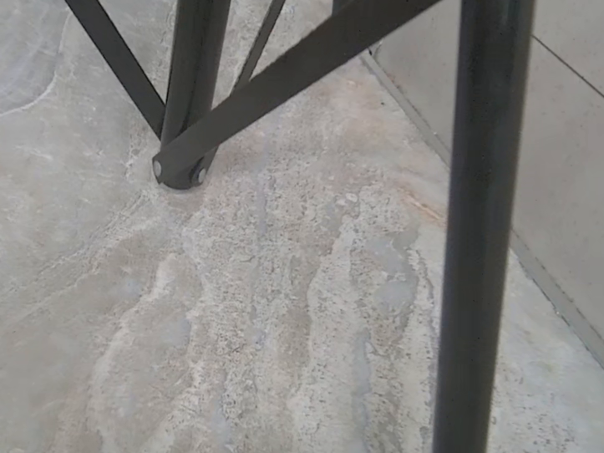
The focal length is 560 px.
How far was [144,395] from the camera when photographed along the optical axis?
184 millimetres

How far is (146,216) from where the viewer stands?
0.799 feet

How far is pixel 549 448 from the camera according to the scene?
225 millimetres

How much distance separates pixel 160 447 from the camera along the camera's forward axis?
0.570ft

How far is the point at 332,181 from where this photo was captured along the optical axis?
0.984ft

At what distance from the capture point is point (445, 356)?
139mm

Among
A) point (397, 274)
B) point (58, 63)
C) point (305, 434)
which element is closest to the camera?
point (305, 434)

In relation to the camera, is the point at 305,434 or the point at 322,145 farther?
the point at 322,145

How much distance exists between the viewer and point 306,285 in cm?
24.3

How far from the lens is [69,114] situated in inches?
10.94

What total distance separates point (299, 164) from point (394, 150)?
0.216 ft

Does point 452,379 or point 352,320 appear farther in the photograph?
point 352,320

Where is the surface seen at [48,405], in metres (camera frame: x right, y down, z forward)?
(-0.084, 0.055, 0.171)

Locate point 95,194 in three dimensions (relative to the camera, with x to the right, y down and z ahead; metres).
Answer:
(-0.094, -0.013, 0.243)

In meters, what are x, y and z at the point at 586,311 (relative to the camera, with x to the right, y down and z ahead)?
(0.158, 0.047, 0.345)

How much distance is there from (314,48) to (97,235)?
127 mm

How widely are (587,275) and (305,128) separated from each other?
178 millimetres

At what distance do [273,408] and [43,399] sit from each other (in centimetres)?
7.9

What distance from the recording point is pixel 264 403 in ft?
0.65

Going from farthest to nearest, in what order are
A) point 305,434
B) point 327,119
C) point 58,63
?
point 327,119
point 58,63
point 305,434

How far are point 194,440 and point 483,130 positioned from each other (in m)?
0.12

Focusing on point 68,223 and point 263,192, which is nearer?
point 68,223

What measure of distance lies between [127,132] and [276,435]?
165 millimetres
